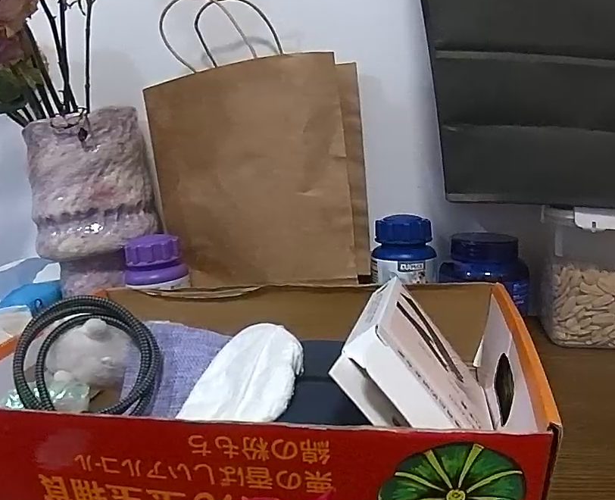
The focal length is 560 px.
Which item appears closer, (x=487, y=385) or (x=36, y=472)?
(x=36, y=472)

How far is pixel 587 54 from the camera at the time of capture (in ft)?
1.30

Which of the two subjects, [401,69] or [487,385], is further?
[401,69]

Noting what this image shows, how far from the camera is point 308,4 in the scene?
1.797 ft

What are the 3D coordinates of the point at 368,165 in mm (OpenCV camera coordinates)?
(61, -87, 567)

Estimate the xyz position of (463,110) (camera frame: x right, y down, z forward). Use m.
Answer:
(0.123, -0.115, 0.429)

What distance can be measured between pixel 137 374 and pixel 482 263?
0.32 meters

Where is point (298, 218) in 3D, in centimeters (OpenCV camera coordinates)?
(-0.8, -2.9, 51.0)

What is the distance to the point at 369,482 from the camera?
0.20m

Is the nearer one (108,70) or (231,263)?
(231,263)

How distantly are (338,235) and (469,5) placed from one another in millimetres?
237

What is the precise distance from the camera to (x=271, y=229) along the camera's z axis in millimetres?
515

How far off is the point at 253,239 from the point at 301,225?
0.157 feet

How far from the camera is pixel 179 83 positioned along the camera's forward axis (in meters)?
0.53

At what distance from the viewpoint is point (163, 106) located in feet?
1.80

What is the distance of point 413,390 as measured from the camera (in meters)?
0.21

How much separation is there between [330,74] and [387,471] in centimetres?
39.0

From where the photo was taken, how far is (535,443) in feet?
0.60

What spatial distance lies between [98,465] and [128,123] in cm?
39.1

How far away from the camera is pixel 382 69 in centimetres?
54.5

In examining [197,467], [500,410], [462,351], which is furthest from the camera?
[462,351]

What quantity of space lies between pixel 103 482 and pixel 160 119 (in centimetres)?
40.9

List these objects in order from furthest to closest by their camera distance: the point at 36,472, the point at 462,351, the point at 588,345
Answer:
the point at 588,345, the point at 462,351, the point at 36,472
